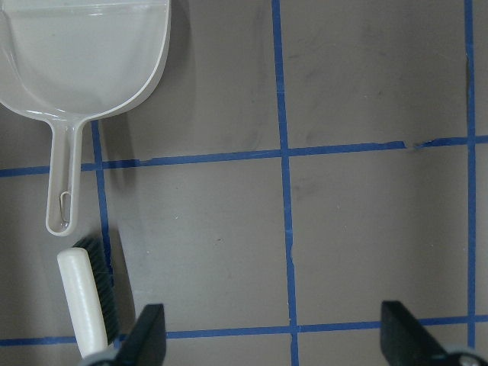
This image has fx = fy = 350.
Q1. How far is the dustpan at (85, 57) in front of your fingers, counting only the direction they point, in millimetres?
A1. 308

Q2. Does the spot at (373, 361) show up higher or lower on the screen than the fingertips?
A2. lower

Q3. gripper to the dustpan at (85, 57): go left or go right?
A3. left

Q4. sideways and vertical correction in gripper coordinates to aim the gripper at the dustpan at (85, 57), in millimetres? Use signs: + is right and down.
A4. [-218, -191]

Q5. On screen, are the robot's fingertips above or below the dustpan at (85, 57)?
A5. below

